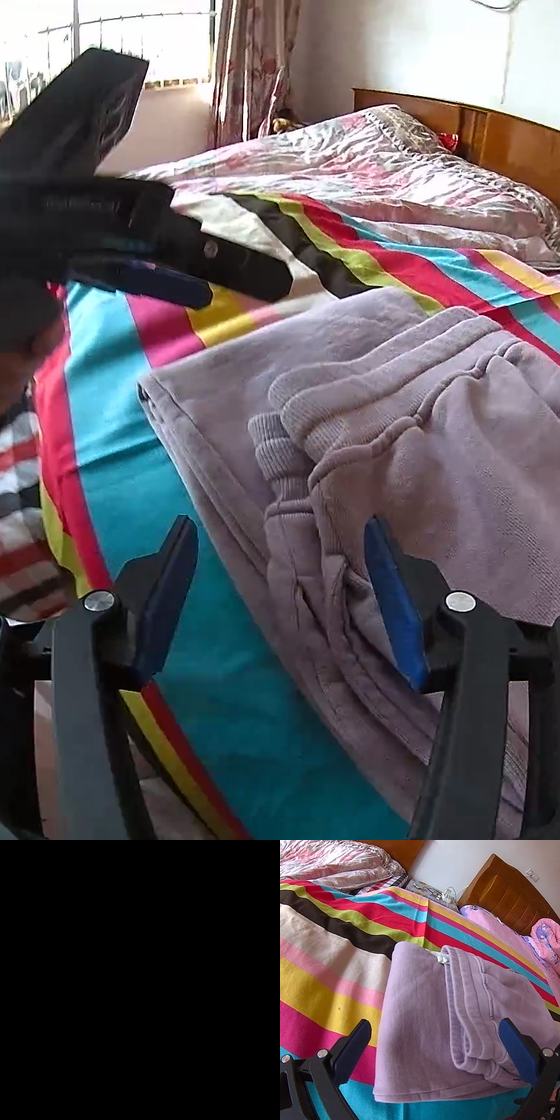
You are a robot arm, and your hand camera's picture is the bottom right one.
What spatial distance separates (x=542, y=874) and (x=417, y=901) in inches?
70.46

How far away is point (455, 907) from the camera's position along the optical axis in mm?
1209

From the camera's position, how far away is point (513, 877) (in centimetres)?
108.5

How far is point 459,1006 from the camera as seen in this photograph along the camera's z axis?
17.0 cm

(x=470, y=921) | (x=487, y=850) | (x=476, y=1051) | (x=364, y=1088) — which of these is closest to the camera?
(x=364, y=1088)

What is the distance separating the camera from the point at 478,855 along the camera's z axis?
1054 mm

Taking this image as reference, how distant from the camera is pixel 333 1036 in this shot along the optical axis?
137 millimetres

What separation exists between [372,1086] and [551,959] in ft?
5.857

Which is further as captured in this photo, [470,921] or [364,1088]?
[470,921]

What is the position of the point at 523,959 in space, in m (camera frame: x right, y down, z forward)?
(0.460, -0.092, 0.578)

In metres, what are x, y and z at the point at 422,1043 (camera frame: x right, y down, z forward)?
(0.001, 0.063, 0.147)

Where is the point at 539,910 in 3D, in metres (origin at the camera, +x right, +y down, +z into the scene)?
(1.372, -0.824, 1.280)

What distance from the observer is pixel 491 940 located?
497 mm

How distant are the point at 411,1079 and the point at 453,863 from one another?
1.625 metres

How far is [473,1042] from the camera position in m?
0.148

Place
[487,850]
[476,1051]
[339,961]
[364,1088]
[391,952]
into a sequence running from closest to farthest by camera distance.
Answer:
[364,1088] → [476,1051] → [339,961] → [391,952] → [487,850]

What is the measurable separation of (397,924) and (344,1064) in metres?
0.283

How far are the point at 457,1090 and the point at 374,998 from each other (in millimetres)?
142

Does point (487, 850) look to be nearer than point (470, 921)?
No

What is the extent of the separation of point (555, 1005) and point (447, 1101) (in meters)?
0.650

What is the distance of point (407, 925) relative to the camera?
0.315 metres

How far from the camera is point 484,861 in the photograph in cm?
109.3

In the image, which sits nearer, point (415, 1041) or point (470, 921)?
point (415, 1041)
